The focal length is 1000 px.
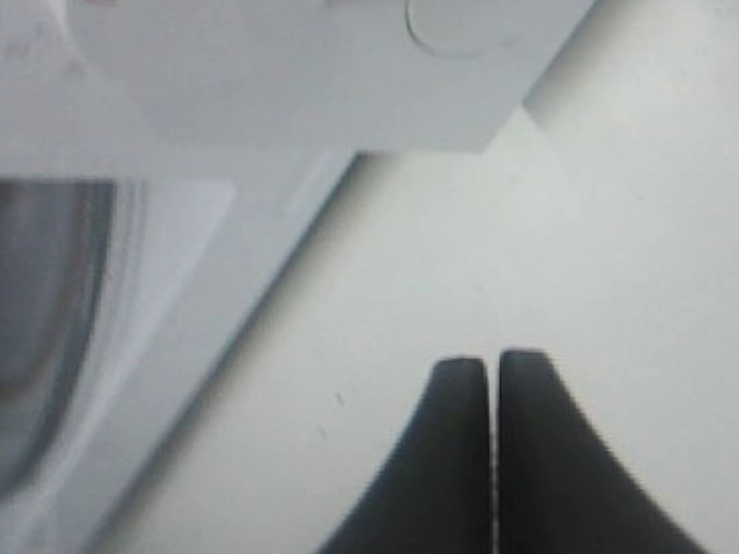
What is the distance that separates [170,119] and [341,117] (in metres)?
0.032

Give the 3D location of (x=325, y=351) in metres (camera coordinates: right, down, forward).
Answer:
(-0.012, 0.020, 0.279)

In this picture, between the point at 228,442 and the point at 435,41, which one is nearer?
the point at 435,41

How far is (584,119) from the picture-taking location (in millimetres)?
208

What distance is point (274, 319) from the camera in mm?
299

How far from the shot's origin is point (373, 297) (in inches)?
10.35

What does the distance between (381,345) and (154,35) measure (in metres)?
0.142

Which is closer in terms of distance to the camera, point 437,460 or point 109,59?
point 437,460

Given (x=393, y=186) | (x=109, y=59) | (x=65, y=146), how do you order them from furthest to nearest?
(x=393, y=186) > (x=65, y=146) > (x=109, y=59)

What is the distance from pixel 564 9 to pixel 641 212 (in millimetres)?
44

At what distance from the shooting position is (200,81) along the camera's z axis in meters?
0.141

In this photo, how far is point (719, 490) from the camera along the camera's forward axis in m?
0.182

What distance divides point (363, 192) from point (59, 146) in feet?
0.377

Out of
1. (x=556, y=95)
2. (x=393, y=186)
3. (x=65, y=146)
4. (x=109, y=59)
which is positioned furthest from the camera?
(x=393, y=186)

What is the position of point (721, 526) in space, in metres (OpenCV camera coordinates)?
(0.063, 0.045, 0.182)

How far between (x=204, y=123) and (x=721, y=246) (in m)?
0.095

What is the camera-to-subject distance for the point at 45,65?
147 mm

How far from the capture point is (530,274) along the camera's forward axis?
21.9 cm

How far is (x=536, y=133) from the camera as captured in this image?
0.716 feet

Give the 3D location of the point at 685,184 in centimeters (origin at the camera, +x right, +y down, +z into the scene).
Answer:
(6.0, -1.7, 18.8)

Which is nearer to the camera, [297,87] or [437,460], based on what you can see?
[437,460]

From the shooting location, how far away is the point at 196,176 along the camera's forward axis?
181 millimetres

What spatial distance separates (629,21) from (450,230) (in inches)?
2.65
